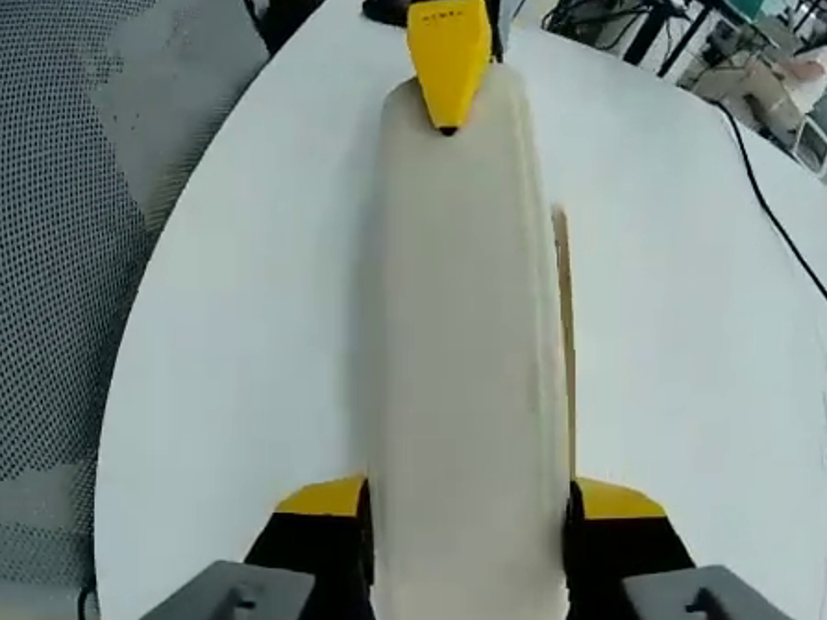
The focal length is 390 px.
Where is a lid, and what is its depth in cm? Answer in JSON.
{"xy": [463, 415], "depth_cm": 9.6}
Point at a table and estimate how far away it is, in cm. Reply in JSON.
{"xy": [221, 356], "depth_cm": 16.7}
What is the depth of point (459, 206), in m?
0.109
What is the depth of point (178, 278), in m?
0.177
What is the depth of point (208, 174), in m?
0.209
